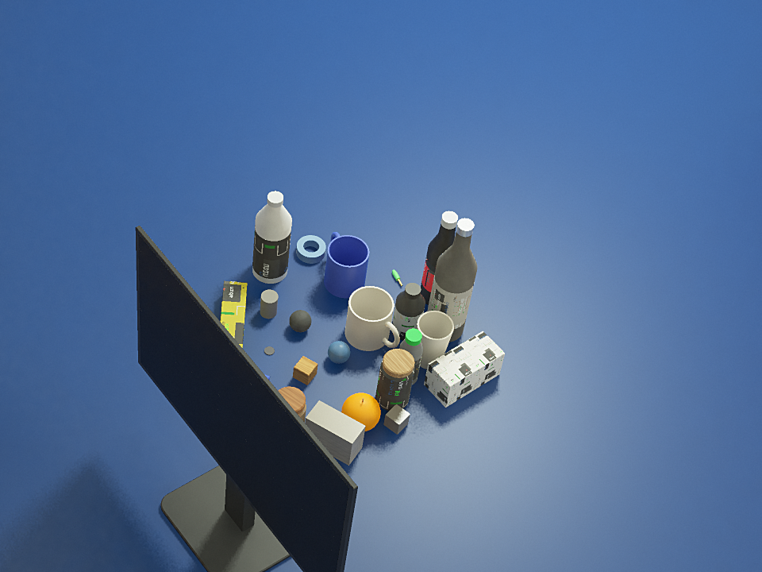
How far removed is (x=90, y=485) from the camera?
2.922 metres

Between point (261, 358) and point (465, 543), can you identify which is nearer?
point (465, 543)

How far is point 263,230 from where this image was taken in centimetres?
313.9

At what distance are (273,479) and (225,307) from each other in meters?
0.606

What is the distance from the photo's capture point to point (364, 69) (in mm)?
3663

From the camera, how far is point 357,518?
293.5 centimetres

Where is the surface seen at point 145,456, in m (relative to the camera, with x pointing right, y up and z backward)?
(-0.421, -0.305, -2.972)

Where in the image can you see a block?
(305,370)

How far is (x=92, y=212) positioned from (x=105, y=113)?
280mm

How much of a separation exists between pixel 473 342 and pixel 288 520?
0.636 m

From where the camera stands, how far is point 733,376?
3.223m

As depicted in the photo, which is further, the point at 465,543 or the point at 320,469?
the point at 465,543

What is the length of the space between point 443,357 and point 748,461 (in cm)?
60.2

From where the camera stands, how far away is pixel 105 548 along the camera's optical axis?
2846 millimetres

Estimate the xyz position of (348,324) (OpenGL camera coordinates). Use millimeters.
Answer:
(-63, -73, -3153)

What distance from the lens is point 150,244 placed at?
262.2 cm

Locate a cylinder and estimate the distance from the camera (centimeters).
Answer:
(268, 303), 316.1 centimeters

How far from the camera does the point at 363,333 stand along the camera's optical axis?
3.131 metres

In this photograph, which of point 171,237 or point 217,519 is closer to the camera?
point 217,519
